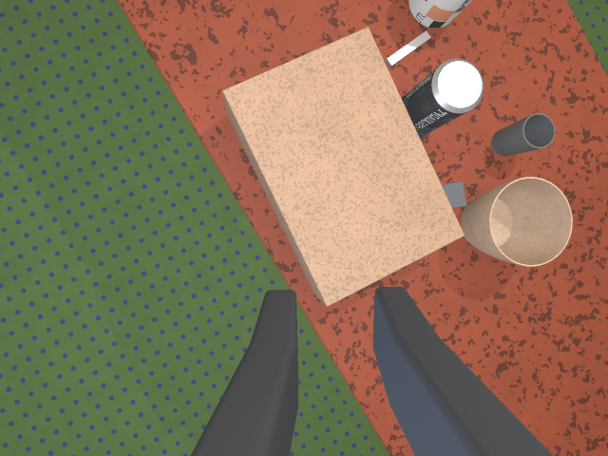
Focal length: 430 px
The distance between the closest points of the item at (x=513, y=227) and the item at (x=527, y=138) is 4 centimetres.
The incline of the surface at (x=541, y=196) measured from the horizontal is 84 deg.
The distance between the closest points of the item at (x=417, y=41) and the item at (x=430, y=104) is 4 centimetres.
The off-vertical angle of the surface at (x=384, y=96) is 90 deg.
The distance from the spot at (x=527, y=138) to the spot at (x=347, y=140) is 26 centimetres.
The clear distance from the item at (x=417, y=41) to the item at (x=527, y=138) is 15 centimetres.
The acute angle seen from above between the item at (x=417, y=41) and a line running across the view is 36 deg.
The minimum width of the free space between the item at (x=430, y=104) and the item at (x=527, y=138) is 8 centimetres.
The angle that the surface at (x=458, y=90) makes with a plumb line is 90 deg.
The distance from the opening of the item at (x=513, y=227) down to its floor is 9 centimetres.
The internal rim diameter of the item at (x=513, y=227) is 9 centimetres.
